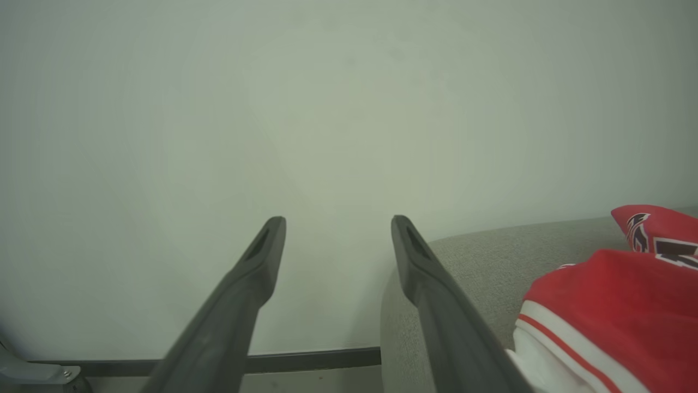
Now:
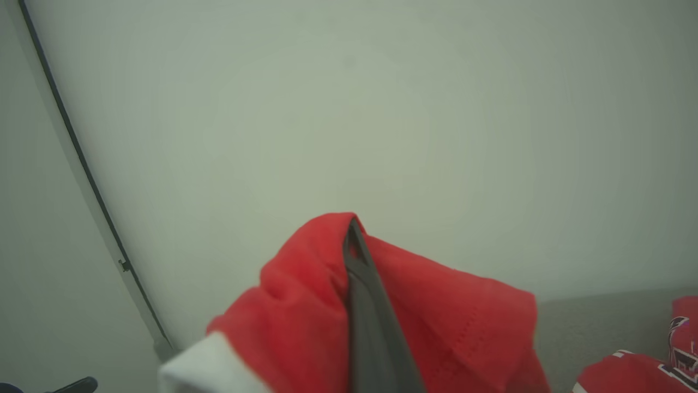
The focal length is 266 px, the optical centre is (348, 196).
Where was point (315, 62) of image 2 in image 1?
out of view
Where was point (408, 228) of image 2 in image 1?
[309, 144]
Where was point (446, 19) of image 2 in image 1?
out of view
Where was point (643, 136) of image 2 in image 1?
[581, 36]
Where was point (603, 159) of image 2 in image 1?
[539, 61]
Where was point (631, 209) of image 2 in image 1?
[558, 127]
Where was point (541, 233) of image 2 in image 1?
[464, 153]
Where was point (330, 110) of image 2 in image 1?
out of view
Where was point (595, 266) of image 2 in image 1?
[515, 194]
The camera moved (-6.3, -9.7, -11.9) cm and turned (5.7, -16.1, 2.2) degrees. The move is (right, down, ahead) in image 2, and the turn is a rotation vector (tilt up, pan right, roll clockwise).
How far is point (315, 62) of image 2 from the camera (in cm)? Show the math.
Match in image 1: out of view, so can't triangulate
Depth by eye: about 45.7 cm
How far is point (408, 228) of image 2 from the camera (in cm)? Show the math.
Match in image 1: (309, 144)
Lens distortion: small
Corrected for the turn = (309, 144) rotated by (-5.7, 16.1, -2.2) degrees = (383, 171)
Shift in y = 171 - 228 = -57 px
Pixels from centre = 171 - 196 = -25 px
Depth = (focal length * move down - pixels from centre * move ahead) / shift = (266 * (-9.7) - (-25) * (-11.9)) / (-57) = (-2580.2 - 297.5) / (-57) = -2877.7 / (-57) = 50.5 cm
